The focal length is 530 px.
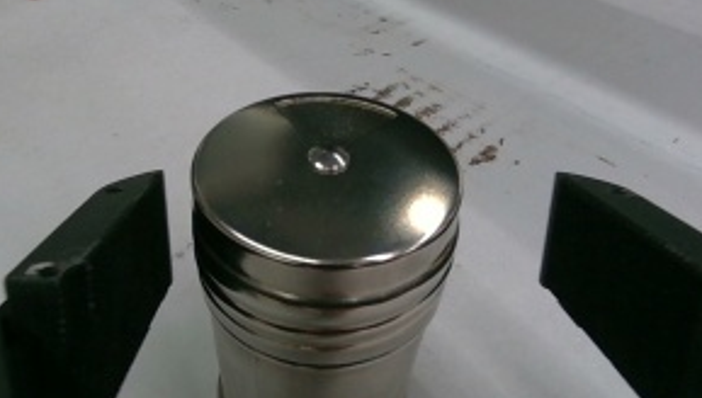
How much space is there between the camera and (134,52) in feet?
0.831

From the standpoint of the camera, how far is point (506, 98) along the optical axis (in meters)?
0.246

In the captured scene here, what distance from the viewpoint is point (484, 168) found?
0.208m

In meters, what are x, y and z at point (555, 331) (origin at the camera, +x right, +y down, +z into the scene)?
(0.058, 0.038, 0.157)

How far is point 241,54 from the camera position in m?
0.258

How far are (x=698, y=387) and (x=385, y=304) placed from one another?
0.149 feet

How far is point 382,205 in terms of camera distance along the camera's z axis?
72 mm

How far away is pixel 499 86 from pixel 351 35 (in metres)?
0.083

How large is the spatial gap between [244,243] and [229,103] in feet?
0.580

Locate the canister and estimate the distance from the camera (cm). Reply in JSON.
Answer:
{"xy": [324, 277], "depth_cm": 6.0}

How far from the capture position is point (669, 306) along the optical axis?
0.078 meters

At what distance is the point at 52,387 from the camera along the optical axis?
6.6 centimetres

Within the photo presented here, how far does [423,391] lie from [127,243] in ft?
0.299

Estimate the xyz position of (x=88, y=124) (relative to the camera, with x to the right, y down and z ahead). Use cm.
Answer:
(-10.9, -3.1, 20.9)

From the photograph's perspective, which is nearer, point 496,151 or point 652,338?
point 652,338

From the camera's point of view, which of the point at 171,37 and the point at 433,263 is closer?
the point at 433,263

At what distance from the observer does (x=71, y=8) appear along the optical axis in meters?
0.285

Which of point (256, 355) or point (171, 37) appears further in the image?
point (171, 37)
